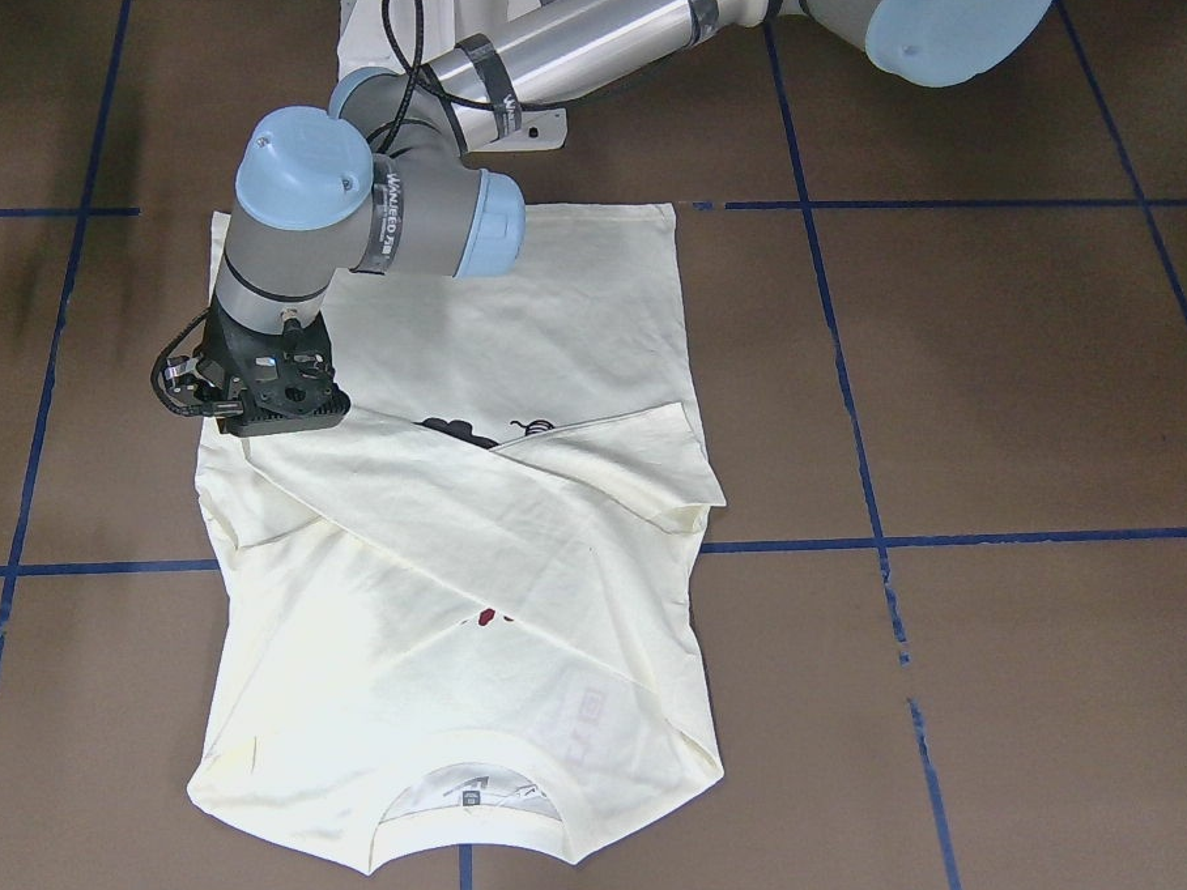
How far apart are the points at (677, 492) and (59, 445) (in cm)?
58.8
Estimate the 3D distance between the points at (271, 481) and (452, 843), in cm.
35.1
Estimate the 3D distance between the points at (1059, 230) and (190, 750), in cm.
105.1
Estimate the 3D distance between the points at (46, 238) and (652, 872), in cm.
86.4
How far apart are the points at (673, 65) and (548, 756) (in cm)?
82.5
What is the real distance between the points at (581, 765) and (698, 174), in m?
0.656
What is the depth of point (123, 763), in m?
0.749
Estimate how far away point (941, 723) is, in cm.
78.4
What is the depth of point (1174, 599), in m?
0.845
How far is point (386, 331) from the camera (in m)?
0.923
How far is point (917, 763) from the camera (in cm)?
77.3
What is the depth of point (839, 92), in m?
1.099
